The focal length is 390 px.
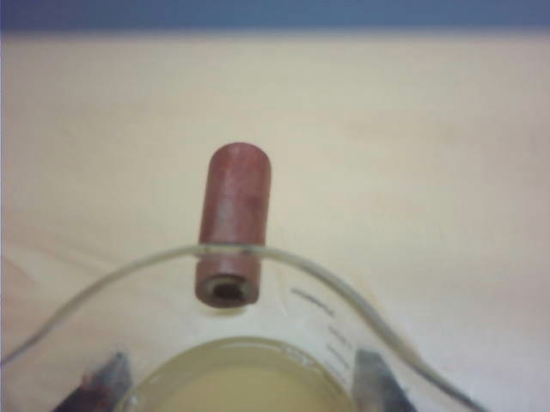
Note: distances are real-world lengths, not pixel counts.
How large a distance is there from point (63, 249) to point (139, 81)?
226mm

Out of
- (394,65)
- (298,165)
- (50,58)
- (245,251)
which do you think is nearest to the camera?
(245,251)

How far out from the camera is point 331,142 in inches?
11.63

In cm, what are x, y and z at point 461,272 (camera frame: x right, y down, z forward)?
(9.3, 3.5, 20.2)

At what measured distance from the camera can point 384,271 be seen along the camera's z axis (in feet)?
0.678

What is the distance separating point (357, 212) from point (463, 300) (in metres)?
0.077

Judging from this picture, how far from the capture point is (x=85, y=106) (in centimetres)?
38.0

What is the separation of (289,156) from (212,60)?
8.04 inches

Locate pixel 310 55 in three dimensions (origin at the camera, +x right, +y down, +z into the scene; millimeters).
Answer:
(32, -157, 412)

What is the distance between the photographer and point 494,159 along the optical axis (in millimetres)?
261

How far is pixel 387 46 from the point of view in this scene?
40.7 centimetres

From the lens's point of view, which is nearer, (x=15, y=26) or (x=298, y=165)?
(x=298, y=165)

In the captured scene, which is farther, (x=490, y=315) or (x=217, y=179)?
(x=490, y=315)

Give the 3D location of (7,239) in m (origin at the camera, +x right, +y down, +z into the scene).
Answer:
(-0.177, 0.023, 0.255)

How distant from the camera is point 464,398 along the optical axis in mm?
160

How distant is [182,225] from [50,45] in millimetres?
432

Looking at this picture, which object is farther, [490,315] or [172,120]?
[172,120]

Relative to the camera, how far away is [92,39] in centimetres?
52.3

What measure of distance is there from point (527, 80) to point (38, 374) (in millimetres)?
397

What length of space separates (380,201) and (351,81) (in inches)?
6.38

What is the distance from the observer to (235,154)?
0.359ft

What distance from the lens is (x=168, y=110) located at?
1.173 feet

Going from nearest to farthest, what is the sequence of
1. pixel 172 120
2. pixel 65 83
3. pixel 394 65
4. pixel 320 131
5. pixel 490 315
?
1. pixel 490 315
2. pixel 320 131
3. pixel 172 120
4. pixel 394 65
5. pixel 65 83
